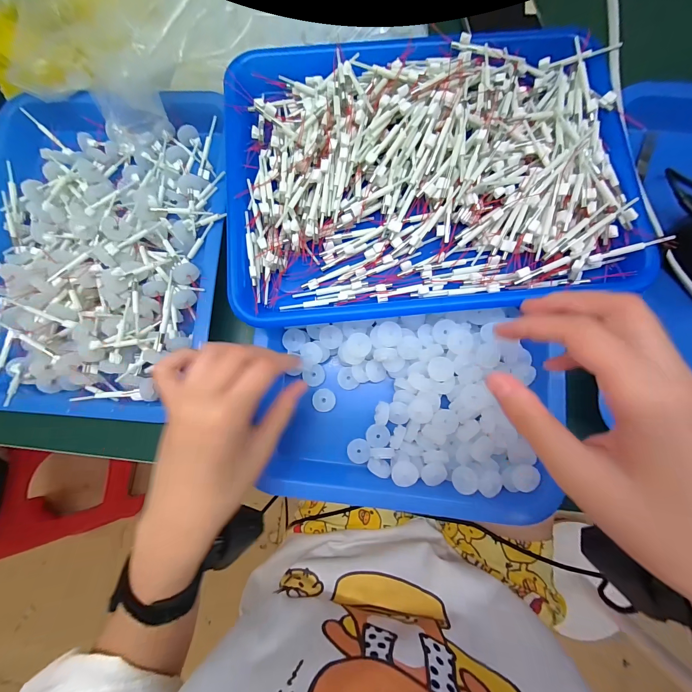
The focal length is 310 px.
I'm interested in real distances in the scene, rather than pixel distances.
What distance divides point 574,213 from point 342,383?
237mm

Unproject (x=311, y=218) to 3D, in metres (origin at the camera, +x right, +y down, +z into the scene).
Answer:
(-0.028, -0.104, 0.253)

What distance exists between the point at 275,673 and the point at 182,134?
48.9cm

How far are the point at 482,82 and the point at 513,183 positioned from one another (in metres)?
0.094

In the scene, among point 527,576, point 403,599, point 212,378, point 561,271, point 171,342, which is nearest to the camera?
point 212,378

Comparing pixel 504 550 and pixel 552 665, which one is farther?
pixel 504 550

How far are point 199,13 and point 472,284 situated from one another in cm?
31.2

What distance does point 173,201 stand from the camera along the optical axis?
319 mm

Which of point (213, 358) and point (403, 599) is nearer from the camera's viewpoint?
point (213, 358)

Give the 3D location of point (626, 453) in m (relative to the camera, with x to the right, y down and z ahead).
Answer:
(0.116, 0.045, 0.129)

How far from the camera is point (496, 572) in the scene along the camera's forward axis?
0.394 m

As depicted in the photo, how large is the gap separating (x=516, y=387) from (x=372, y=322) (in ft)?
0.462

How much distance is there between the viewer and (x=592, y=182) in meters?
0.242

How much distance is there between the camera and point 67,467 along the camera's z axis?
1195mm

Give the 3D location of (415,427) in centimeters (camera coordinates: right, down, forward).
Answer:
(6.0, 7.0, 26.9)

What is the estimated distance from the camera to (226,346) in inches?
8.54

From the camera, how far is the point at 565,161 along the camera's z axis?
0.237 m

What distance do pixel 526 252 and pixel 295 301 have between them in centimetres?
19.6

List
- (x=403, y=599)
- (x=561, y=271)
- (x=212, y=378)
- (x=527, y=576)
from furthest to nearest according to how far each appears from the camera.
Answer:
(x=527, y=576)
(x=403, y=599)
(x=561, y=271)
(x=212, y=378)

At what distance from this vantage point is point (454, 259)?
0.853 ft

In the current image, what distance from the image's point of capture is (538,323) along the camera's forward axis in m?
0.163

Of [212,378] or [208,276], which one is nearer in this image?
[212,378]

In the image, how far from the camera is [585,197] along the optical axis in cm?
24.4
